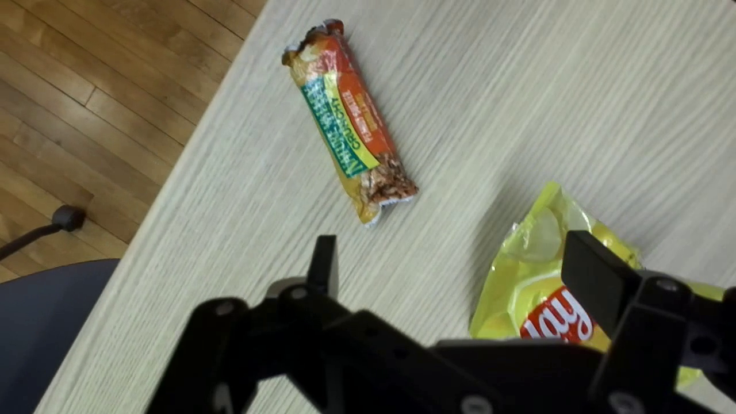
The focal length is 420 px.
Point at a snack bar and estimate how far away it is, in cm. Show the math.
Pixel: (350, 123)
Edge pixels: (307, 32), (391, 203)
Apparent size = √((391 - 307)² + (203 - 32)²) = 191 px
Physical size ≈ 12.2 cm
Distance from the camera = focal length × physical size / apparent size = 420 × 12.2 / 191 = 26.8 cm
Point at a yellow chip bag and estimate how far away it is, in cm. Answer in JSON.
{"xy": [535, 288], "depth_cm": 25.7}
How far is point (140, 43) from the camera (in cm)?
103.1
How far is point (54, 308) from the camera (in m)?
0.604
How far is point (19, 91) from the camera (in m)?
1.040
